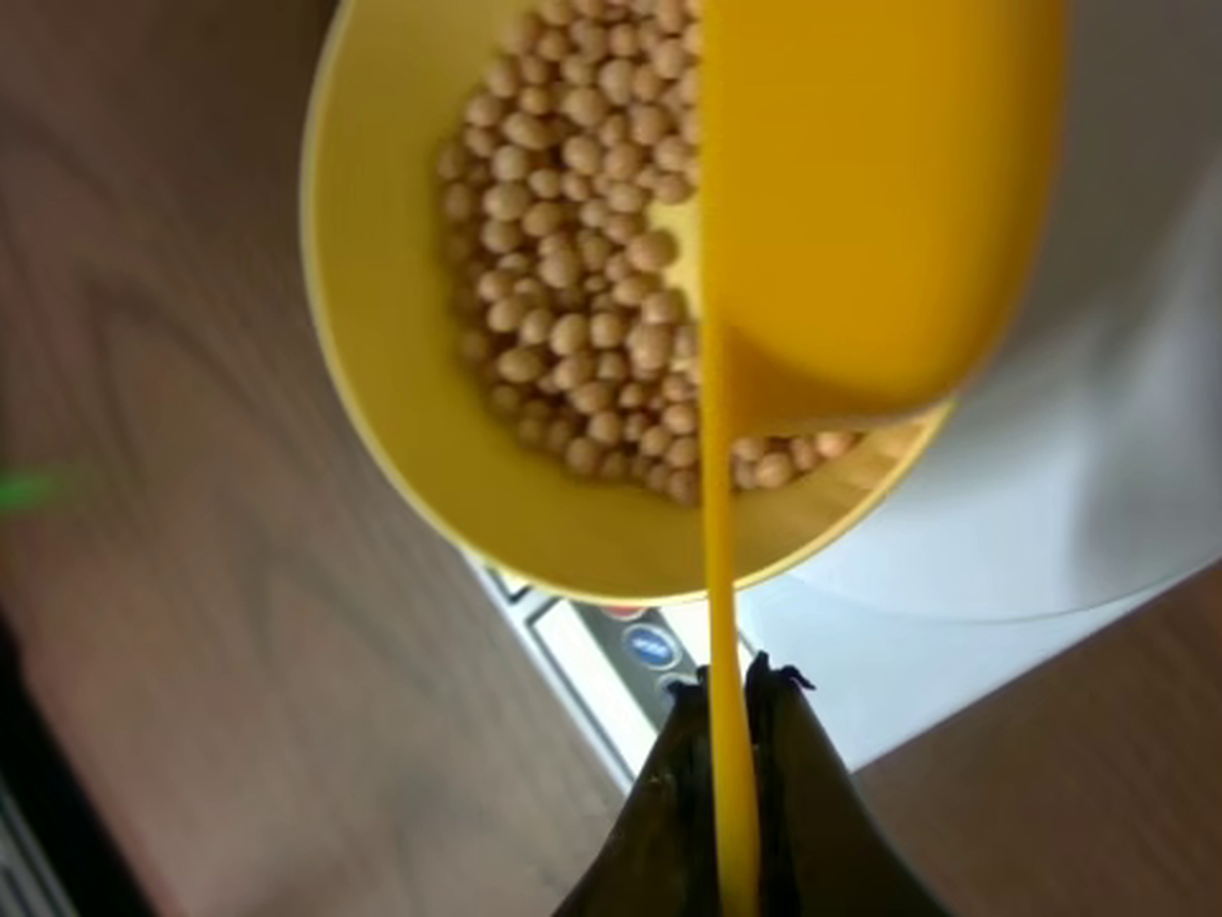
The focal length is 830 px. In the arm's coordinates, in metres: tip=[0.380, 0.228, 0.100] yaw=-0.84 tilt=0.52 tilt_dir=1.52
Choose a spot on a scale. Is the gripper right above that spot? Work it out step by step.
Scale: pixel (1172, 398)
Spot straight below the gripper: (861, 606)
Error right in the image ≈ 0.053 m
Error up in the image ≈ 0.041 m
Image right, in the arm's axes = (cos(yaw), sin(yaw)) = (cos(-0.84), sin(-0.84)) = (0.667, -0.745)
Image up, in the arm's axes = (-sin(yaw), cos(yaw)) = (0.745, 0.667)
Move = error right * image right + error up * image up = 0.053 * (0.667, -0.745) + 0.041 * (0.745, 0.667) = (0.066, -0.012) m
New position = tip + move = (0.380, 0.228) + (0.066, -0.012) = (0.446, 0.216) m
Length of the move = sqrt(0.066^2 + (-0.012)^2) = 0.067 m
Lined up (within 0.02 m)? 0.067 >= 0.02, so no
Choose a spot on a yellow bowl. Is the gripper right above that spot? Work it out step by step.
Yellow bowl: pixel (370, 174)
Spot straight below the gripper: (861, 606)
Error right in the image ≈ -0.082 m
Error up in the image ≈ 0.081 m
Image right, in the arm's axes = (cos(yaw), sin(yaw)) = (cos(-0.84), sin(-0.84)) = (0.667, -0.745)
Image up, in the arm's axes = (-sin(yaw), cos(yaw)) = (0.745, 0.667)
Move = error right * image right + error up * image up = -0.082 * (0.667, -0.745) + 0.081 * (0.745, 0.667) = (0.006, 0.115) m
New position = tip + move = (0.380, 0.228) + (0.006, 0.115) = (0.386, 0.343) m
Length of the move = sqrt(0.006^2 + 0.115^2) = 0.115 m
Lined up (within 0.02 m)? 0.115 >= 0.02, so no
